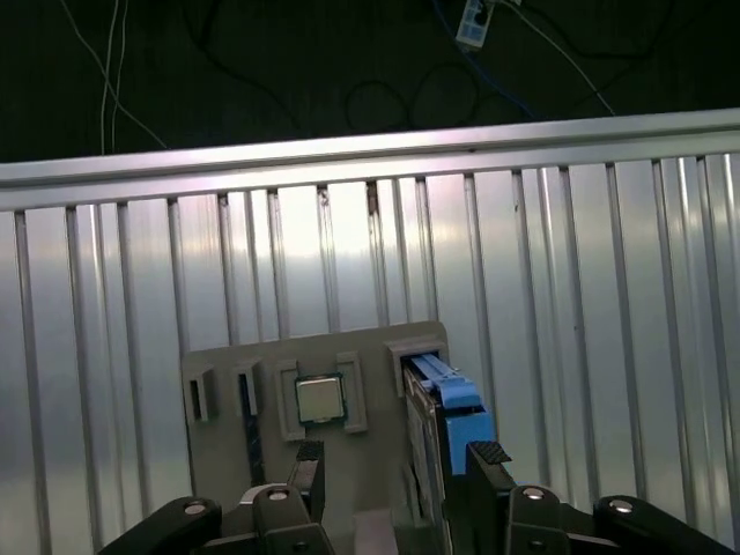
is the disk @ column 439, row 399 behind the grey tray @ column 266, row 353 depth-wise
No.
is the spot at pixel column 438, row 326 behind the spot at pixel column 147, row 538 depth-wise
Yes.
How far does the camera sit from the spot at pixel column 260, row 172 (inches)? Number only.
14.5
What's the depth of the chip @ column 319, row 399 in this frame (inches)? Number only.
13.6
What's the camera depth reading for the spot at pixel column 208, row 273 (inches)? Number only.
14.4
